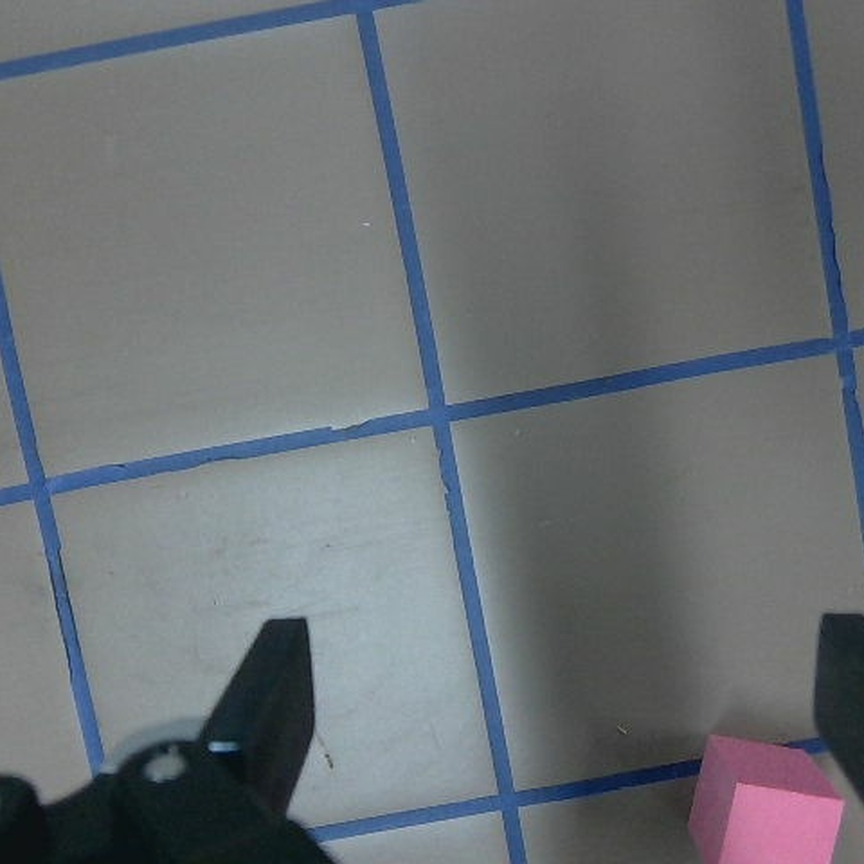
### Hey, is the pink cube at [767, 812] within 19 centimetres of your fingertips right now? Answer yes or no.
No.

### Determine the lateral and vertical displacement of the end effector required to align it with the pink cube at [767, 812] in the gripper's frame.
Right: 12.4 centimetres / down: 22.1 centimetres.

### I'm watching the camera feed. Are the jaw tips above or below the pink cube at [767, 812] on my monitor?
Above.

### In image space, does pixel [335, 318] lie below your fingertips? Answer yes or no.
No.

